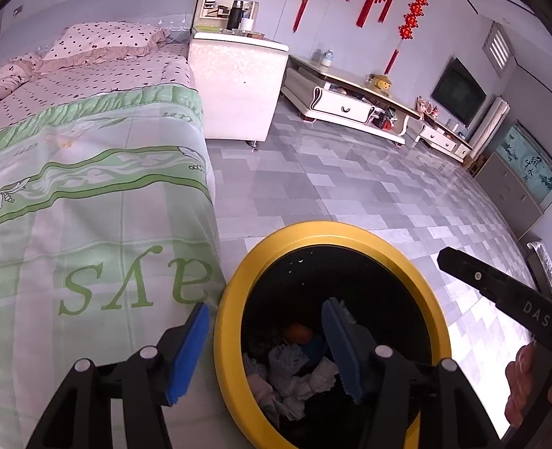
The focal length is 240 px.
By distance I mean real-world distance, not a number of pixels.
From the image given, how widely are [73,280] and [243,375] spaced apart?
0.181 meters

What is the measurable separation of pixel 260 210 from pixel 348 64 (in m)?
2.179

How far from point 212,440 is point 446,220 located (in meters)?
2.015

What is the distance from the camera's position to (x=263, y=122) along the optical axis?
1185 mm

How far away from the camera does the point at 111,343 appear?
0.462 feet

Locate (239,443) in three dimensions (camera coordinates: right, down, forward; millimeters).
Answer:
(-26, 168, 124)

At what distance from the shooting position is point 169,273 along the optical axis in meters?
0.200

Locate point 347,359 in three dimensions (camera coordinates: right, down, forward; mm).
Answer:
(27, 50, 76)

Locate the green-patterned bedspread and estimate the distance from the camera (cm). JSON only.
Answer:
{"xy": [83, 199], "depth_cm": 22.2}

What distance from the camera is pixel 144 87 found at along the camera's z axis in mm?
487

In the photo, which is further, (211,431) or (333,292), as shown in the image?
(333,292)

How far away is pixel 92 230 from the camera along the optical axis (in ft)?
0.658

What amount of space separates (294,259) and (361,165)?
4.953ft

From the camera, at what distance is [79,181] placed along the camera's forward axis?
0.238m

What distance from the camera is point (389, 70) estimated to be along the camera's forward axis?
7.172ft

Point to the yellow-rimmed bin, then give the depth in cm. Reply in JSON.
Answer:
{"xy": [412, 269], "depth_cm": 27.2}

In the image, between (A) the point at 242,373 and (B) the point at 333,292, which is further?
(B) the point at 333,292

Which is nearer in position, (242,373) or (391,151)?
(242,373)

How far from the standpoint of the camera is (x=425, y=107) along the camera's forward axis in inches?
104.44
